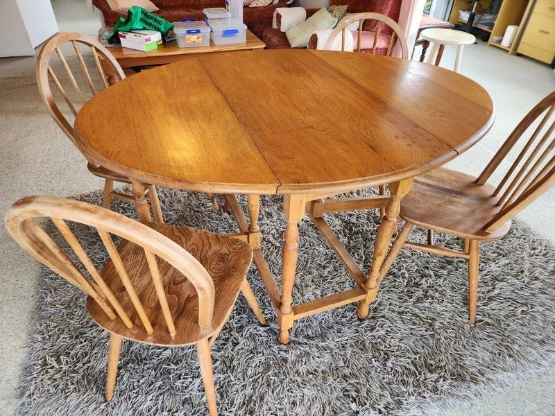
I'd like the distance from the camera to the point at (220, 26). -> 3.12 metres
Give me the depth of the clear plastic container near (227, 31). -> 3.14 metres
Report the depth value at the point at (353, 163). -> 1.51 metres
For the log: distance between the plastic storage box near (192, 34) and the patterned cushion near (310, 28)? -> 0.81 metres
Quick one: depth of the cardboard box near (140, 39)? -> 2.97 metres
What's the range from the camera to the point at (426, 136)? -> 1.61 metres
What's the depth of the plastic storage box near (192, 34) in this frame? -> 3.05 metres
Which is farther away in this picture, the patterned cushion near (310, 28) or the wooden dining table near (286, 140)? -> the patterned cushion
